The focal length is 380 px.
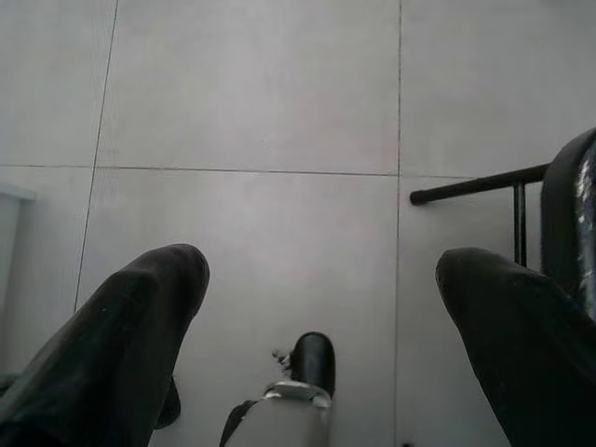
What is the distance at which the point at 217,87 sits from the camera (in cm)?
71.5

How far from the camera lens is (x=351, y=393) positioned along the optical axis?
0.63m

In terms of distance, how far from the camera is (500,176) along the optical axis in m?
0.54

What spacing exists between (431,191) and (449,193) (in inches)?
1.32

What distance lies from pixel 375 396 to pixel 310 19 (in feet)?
2.25

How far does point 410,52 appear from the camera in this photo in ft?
2.25

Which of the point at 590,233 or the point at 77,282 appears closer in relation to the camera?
the point at 590,233

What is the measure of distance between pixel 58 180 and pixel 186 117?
0.926 ft

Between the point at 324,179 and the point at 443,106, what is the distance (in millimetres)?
249

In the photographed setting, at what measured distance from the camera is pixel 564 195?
0.29 metres

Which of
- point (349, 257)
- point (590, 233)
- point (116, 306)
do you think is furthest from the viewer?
point (349, 257)

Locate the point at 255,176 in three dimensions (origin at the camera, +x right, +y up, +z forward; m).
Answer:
(-0.079, 0.077, 0.692)

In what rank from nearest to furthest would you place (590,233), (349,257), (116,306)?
1. (116,306)
2. (590,233)
3. (349,257)

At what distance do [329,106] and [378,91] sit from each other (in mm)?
93

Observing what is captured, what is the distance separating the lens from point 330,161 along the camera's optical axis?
68.2 centimetres

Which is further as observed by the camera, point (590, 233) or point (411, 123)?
point (411, 123)

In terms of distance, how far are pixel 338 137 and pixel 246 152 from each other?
171mm

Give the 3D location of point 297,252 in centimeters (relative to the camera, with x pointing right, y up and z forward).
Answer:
(-0.2, -6.1, 67.1)

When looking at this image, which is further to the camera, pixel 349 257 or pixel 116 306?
pixel 349 257

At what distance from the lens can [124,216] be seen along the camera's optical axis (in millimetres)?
711

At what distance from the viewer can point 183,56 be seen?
0.73 meters

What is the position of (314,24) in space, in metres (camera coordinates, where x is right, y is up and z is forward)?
(0.030, 0.364, 0.707)

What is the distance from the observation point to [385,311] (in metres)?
0.64
